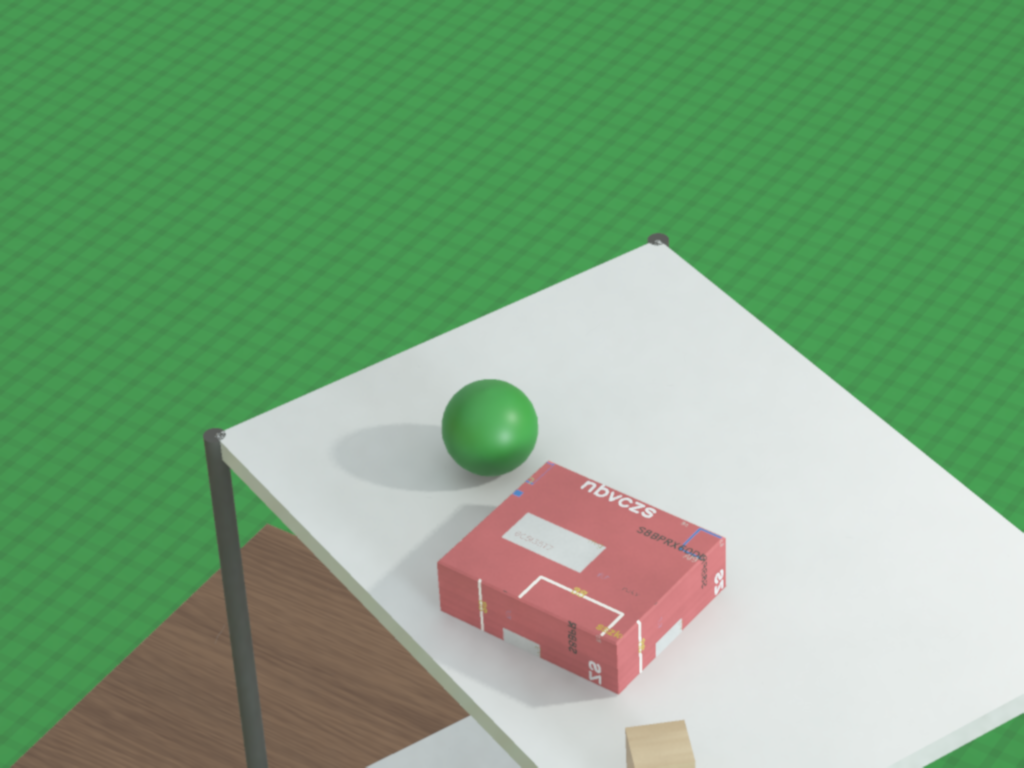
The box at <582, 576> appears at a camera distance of 4.3 feet.
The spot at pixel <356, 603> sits 6.6 feet from the camera.
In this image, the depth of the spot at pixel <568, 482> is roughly 4.4 feet.
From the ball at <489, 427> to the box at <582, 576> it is 0.3 feet.
